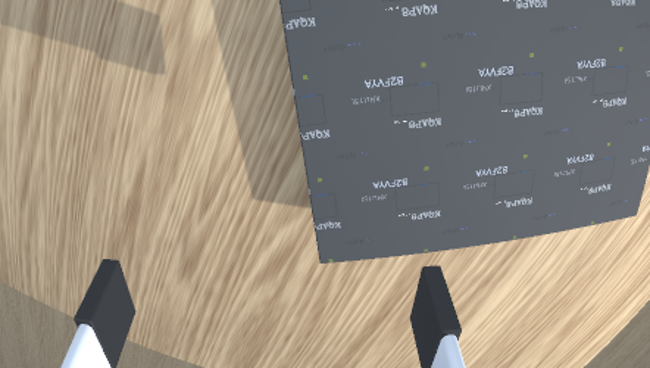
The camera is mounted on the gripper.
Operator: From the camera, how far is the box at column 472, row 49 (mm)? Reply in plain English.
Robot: Looking through the camera, the box at column 472, row 49 is about 181 mm away.
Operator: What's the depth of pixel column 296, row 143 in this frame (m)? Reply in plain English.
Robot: In this image, the depth of pixel column 296, row 143 is roughly 0.264 m.
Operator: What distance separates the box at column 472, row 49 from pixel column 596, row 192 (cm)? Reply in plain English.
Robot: The vector from the box at column 472, row 49 to pixel column 596, row 192 has a length of 11.7 cm.
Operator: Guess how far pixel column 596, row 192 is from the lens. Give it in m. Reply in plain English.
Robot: Measured from the camera, pixel column 596, row 192 is 0.221 m away.
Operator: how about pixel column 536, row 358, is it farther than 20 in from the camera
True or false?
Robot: False
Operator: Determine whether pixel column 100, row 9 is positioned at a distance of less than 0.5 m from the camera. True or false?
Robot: True
